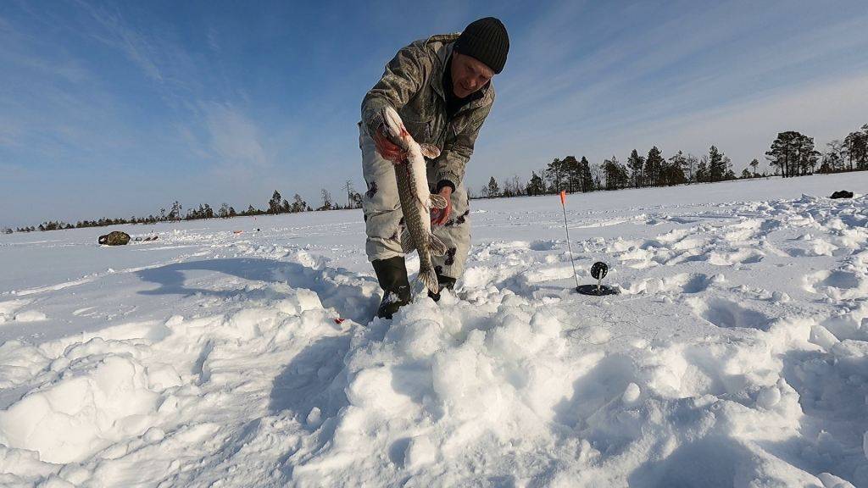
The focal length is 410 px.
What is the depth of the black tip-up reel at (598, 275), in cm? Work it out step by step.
Edge pixels: (575, 290), (619, 290)
Actual span ≈ 31.3 cm
Apparent span = 619 − 575 = 44 px
Distance = focal length × actual span / apparent span = 410 × 31.3 / 44 = 291.7 cm
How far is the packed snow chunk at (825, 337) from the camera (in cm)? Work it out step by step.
Edge pixels: (810, 327), (839, 342)
Actual span ≈ 14.6 cm
Apparent span = √((839 − 810)² + (342 − 327)²) = 33 px
Distance = focal length × actual span / apparent span = 410 × 14.6 / 33 = 181.4 cm
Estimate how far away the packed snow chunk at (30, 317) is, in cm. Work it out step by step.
Edge pixels: (14, 318), (45, 314)
Actual span ≈ 21.5 cm
Apparent span = √((45 − 14)² + (318 − 314)²) = 31 px
Distance = focal length × actual span / apparent span = 410 × 21.5 / 31 = 284.4 cm
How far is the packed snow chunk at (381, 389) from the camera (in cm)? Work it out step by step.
Edge pixels: (347, 397), (409, 397)
Actual span ≈ 24.0 cm
Apparent span = 409 − 347 = 62 px
Distance = focal length × actual span / apparent span = 410 × 24.0 / 62 = 158.7 cm
